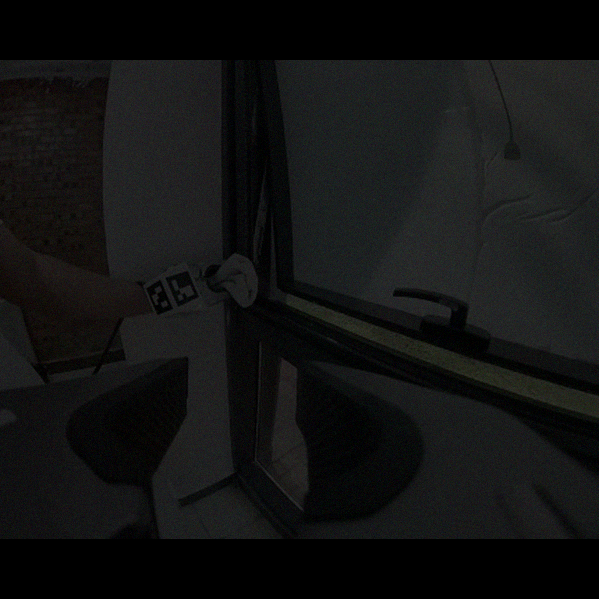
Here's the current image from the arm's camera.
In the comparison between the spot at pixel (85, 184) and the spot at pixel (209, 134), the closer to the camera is the spot at pixel (209, 134).
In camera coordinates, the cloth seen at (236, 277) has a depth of 38.2 centimetres.
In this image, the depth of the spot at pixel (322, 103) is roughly 32.1 centimetres.
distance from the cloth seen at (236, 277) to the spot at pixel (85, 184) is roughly 151.0 centimetres
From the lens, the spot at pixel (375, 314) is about 39.4 centimetres away.
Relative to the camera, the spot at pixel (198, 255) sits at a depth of 42.3 centimetres.
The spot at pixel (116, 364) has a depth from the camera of 129.4 centimetres.
